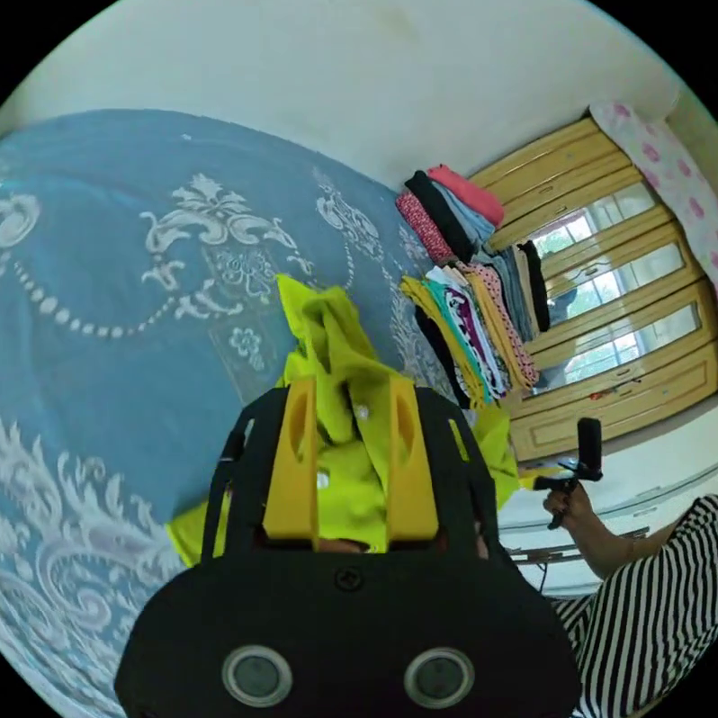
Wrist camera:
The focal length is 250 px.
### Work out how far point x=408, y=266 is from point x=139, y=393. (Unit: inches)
Close to 27.2 in.

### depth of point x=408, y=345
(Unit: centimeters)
49.9 cm or so.

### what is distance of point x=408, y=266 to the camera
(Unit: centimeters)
Depth: 69.6 cm.

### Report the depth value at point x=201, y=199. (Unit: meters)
Looks like 0.264 m.

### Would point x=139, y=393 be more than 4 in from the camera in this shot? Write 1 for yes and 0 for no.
1

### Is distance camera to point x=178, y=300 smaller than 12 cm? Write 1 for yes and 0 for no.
0

